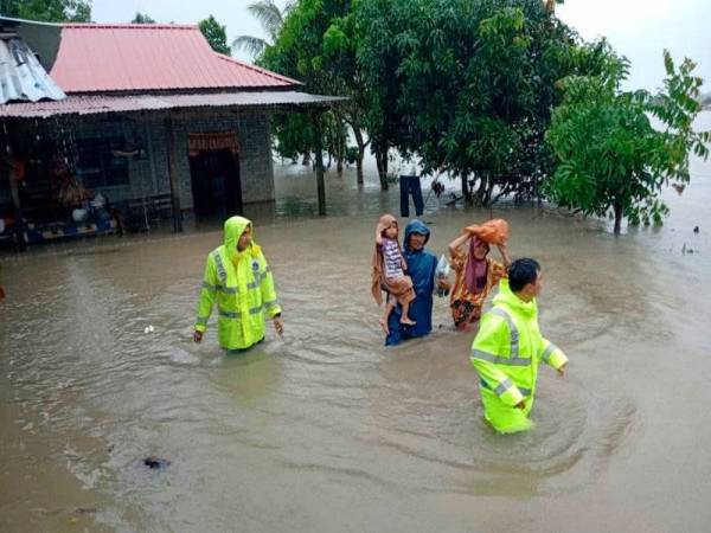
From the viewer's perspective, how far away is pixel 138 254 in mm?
12086

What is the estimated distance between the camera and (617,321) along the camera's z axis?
287 inches

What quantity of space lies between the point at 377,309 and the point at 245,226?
9.01ft

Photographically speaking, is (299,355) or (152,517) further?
(299,355)

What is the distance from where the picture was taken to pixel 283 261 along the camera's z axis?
438 inches

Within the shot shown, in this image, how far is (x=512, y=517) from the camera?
3.84 m

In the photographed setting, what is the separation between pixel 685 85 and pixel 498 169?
4862 mm

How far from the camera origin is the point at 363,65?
631 inches

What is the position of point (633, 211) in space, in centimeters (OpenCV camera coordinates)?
(504, -100, 1212)

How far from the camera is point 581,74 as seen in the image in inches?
563

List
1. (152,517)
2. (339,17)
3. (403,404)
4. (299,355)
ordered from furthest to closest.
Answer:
(339,17), (299,355), (403,404), (152,517)

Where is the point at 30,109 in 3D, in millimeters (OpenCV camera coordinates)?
(-5743, -2772, 11797)

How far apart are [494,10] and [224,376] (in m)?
10.9

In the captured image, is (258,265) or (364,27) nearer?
(258,265)

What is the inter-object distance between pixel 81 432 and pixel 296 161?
1124 inches

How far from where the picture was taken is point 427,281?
6.30 metres

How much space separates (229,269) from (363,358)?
157 centimetres

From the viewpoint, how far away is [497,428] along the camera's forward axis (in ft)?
15.0

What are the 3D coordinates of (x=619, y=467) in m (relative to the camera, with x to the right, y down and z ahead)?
(1.69, 1.28, 4.27)

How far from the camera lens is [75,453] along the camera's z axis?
4805mm

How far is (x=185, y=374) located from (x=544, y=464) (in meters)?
3.36

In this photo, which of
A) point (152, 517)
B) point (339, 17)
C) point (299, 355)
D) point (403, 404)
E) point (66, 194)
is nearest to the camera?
point (152, 517)

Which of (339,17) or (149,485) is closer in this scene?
(149,485)
